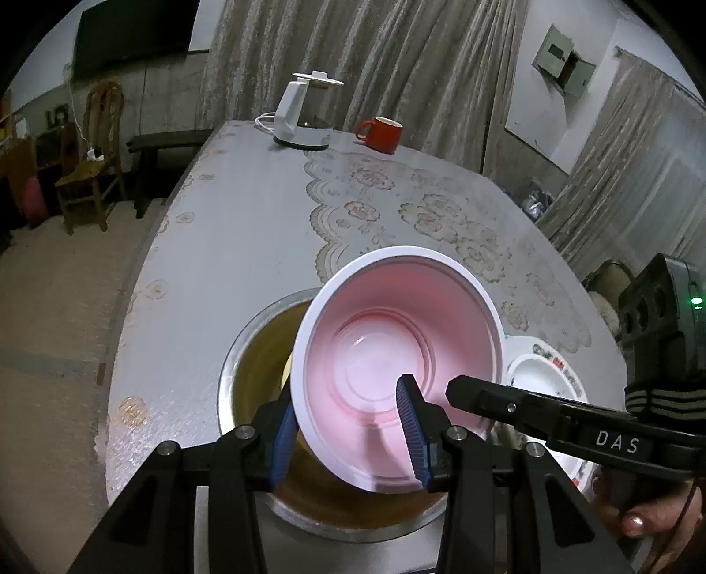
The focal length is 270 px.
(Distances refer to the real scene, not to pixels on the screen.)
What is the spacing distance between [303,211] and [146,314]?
0.792 feet

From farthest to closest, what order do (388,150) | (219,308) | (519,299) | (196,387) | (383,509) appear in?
(388,150), (519,299), (219,308), (196,387), (383,509)

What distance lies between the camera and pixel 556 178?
2003 mm

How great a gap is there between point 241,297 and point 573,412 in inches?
10.14

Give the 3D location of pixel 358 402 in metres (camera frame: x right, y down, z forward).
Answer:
(0.004, 0.053, 0.145)

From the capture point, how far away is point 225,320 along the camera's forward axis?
22.0 centimetres

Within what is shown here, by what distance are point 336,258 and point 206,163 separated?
32.0cm

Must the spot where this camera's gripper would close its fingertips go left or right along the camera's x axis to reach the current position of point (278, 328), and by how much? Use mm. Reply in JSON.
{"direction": "left", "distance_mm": 49}

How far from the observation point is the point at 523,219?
0.703m

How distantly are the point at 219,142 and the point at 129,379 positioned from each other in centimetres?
51.4

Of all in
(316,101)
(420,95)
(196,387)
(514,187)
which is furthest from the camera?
(514,187)

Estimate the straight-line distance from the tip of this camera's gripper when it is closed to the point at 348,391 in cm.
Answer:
1.8

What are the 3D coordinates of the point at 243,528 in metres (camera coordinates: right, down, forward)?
(-0.023, 0.048, 0.041)

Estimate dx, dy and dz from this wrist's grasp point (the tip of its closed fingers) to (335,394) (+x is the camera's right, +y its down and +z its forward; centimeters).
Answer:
(-0.8, 1.1, 0.9)

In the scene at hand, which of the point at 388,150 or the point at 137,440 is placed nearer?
the point at 137,440

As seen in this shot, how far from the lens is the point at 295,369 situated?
9.4 cm

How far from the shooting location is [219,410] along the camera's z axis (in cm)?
12.9

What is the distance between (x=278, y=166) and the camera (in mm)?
429

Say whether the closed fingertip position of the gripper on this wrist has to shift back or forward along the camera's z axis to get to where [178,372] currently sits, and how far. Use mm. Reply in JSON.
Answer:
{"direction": "forward", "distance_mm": 47}

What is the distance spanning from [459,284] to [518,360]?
0.171 meters

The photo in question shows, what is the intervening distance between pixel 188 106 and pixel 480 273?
196.5 centimetres

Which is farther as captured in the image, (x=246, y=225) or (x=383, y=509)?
(x=246, y=225)

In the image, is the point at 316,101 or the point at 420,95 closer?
the point at 316,101

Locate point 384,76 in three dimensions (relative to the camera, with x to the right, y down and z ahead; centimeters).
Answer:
(21.6, -149.2, 126.9)

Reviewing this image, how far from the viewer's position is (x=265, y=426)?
0.082 metres

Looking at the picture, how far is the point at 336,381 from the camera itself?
143mm

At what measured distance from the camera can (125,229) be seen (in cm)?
124.6
